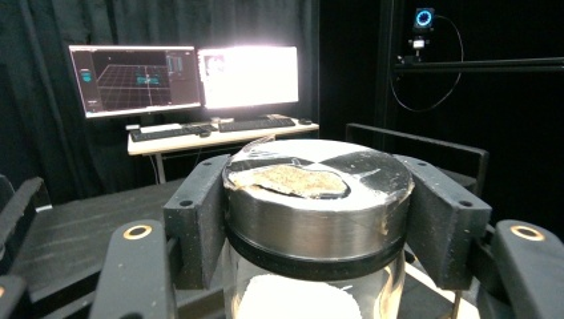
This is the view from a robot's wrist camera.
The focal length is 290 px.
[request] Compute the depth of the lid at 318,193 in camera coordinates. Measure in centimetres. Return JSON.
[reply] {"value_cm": 7.3}
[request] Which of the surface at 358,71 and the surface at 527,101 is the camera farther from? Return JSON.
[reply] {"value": "surface at 358,71"}
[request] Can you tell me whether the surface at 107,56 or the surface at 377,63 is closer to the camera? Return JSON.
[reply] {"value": "surface at 377,63"}
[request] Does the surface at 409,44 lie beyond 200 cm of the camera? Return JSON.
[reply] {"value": false}
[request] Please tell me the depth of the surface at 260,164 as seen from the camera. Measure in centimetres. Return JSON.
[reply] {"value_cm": 8.7}
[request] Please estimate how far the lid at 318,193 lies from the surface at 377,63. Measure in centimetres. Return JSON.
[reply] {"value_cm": 146.4}
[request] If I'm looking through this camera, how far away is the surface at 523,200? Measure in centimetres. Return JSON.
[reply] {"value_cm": 101.9}
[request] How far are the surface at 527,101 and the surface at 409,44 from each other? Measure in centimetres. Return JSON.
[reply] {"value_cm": 53.8}
